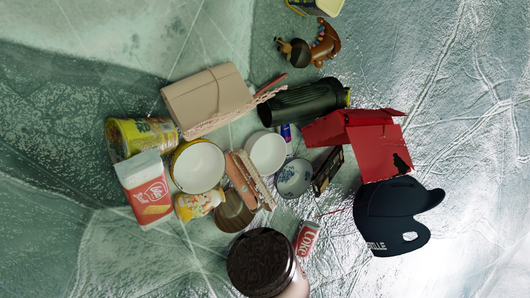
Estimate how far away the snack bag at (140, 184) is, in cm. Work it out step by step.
Edge pixels: (135, 155), (163, 222)
True size ≈ 13.8 cm
Size in the image = sqrt((163 - 135)^2 + (222 - 155)^2) = 73 px
Focal length ≈ 380 px
Distance from the camera = focal length * true size / size in the image = 380 * 13.8 / 73 = 71.8 cm
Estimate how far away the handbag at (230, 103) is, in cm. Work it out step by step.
Edge pixels: (181, 134), (287, 85)
True size ≈ 21.3 cm
Size in the image = sqrt((287 - 181)^2 + (134 - 85)^2) = 117 px
Distance from the camera = focal length * true size / size in the image = 380 * 21.3 / 117 = 69.2 cm
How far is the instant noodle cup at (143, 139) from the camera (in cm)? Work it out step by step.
Edge pixels: (105, 141), (176, 129)
True size ≈ 13.3 cm
Size in the image = sqrt((176 - 105)^2 + (141 - 129)^2) = 72 px
Distance from the camera = focal length * true size / size in the image = 380 * 13.3 / 72 = 70.2 cm
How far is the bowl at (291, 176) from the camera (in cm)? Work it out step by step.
Edge pixels: (293, 158), (293, 199)
True size ≈ 10.4 cm
Size in the image = 199 - 158 = 41 px
Distance from the camera = focal length * true size / size in the image = 380 * 10.4 / 41 = 96.4 cm
